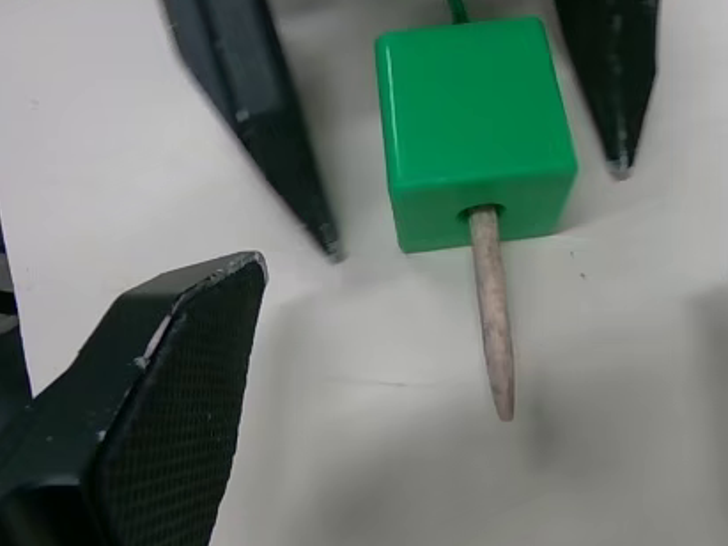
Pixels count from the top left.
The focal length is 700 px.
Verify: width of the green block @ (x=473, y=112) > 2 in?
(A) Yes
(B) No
(B) No
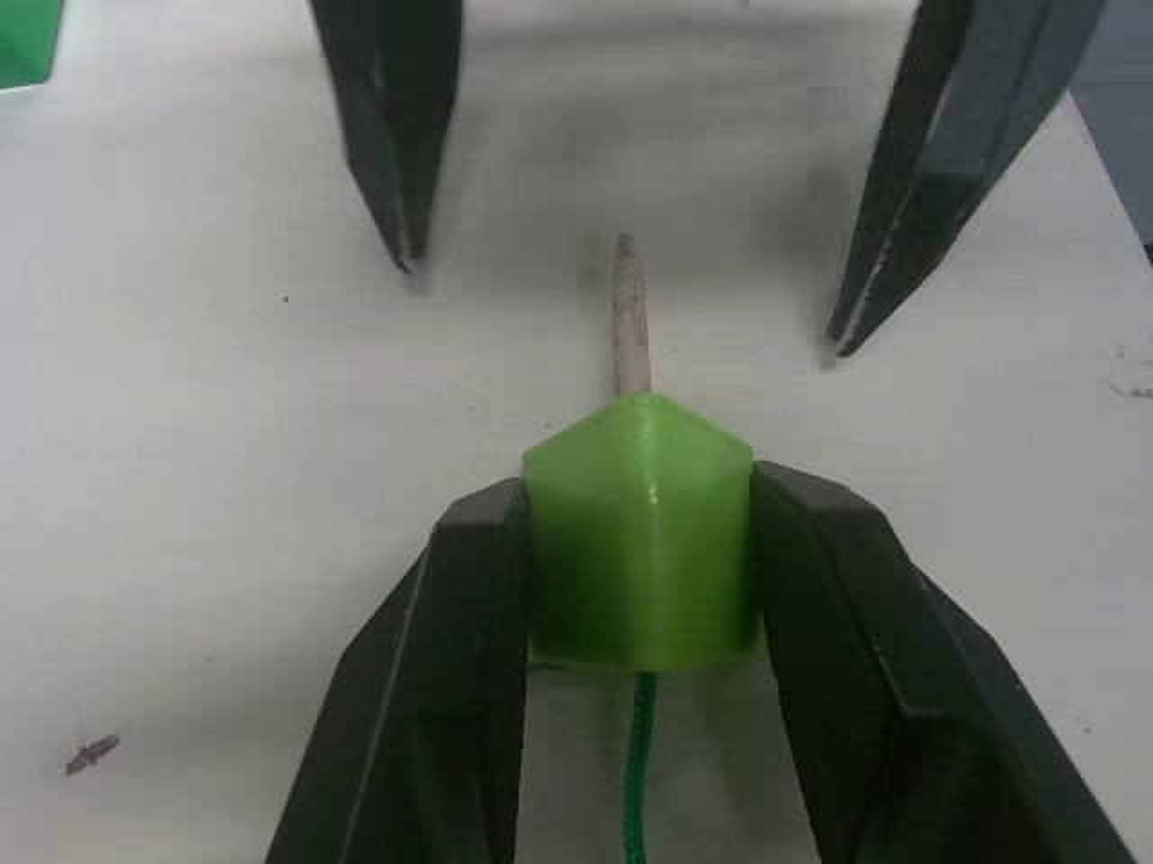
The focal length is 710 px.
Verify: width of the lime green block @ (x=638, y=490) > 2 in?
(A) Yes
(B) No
(B) No
